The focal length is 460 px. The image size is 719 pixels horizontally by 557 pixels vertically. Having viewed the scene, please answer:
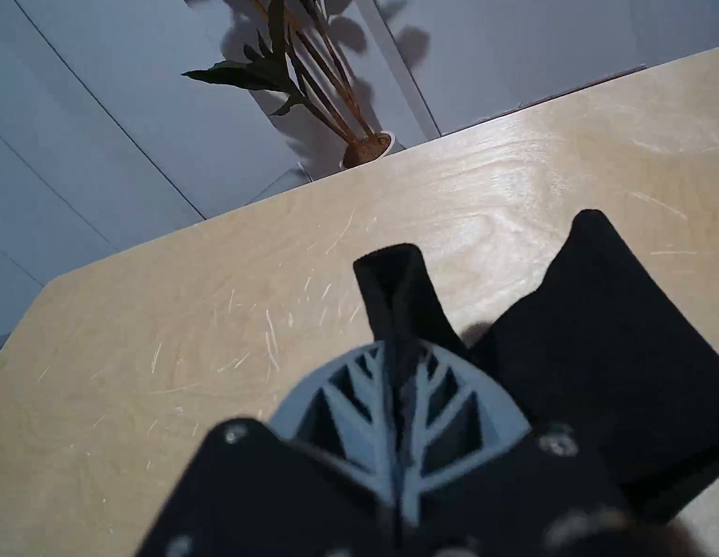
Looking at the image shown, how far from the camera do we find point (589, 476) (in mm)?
63

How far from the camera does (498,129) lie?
0.25 meters

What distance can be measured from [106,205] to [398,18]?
5.263ft

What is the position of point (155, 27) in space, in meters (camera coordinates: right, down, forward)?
(-0.790, -0.933, 1.589)

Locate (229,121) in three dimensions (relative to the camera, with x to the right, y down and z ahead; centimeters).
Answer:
(-55.5, -65.1, 186.6)

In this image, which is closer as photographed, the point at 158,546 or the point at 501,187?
the point at 158,546

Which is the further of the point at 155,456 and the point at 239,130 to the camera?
the point at 239,130

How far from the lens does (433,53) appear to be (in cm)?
151.6

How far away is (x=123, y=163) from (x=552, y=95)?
1.85 m

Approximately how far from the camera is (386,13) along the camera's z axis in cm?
144.2

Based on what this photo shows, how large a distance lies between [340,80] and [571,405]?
1439mm

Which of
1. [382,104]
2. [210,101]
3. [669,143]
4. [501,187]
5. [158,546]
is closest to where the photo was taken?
[158,546]

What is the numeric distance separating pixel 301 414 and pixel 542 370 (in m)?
0.10

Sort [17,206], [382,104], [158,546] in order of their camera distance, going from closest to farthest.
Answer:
[158,546], [382,104], [17,206]

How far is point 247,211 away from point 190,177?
78.36 inches

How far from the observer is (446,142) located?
0.897 ft

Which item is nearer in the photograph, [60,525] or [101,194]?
[60,525]

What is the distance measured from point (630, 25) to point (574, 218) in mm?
1602

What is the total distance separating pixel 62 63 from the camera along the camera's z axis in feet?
5.76

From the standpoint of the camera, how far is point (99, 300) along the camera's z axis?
0.40 m

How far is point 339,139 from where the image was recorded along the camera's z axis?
1.64m

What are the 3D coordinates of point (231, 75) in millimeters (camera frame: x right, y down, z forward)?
(-374, -572, 1243)

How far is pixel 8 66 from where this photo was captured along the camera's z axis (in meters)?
1.60
